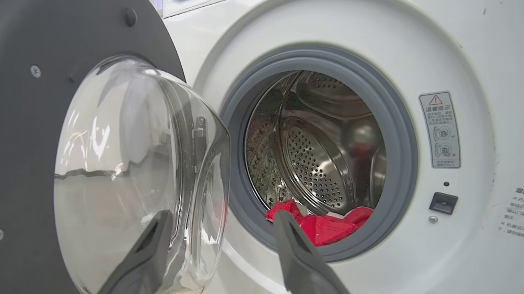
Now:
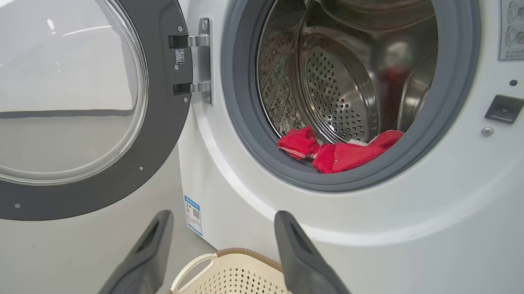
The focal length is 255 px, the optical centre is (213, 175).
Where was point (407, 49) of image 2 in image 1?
[371, 131]
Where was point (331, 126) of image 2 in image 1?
[313, 192]
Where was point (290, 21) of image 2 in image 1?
[272, 107]
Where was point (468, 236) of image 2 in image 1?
out of view
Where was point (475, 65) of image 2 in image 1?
[416, 168]
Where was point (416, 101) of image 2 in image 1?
[382, 176]
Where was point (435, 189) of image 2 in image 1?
[401, 263]
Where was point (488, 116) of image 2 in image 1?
[431, 208]
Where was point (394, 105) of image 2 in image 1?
[365, 175]
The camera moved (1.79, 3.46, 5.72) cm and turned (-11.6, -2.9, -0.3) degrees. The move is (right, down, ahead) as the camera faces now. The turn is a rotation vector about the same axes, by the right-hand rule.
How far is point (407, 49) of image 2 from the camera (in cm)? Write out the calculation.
Match in image 1: (371, 131)
Lens distortion: too large to triangulate
Estimated depth ≈ 50.5 cm
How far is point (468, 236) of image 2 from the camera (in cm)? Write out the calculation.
Match in image 1: out of view, so can't triangulate
Estimated depth ≈ 24.3 cm
